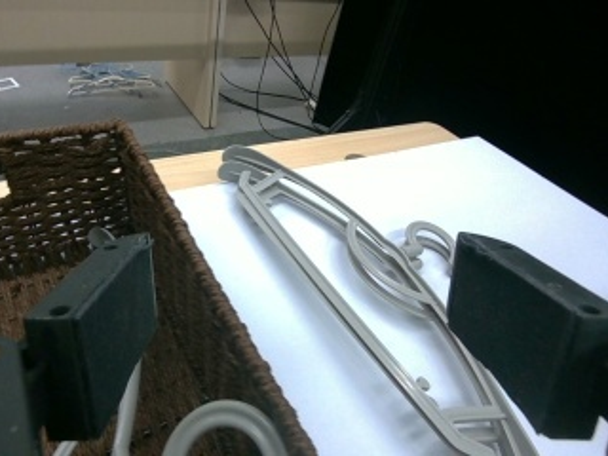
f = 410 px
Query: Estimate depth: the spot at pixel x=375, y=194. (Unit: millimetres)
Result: approx. 546mm
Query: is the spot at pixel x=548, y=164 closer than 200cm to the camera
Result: yep
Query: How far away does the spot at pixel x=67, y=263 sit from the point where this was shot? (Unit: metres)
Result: approx. 0.341m
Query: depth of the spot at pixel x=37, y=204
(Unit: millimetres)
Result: approx. 308mm
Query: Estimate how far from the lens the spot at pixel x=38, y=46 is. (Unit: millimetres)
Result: approx. 1363mm
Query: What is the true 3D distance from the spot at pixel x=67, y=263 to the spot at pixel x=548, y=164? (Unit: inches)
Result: approx. 43.3in
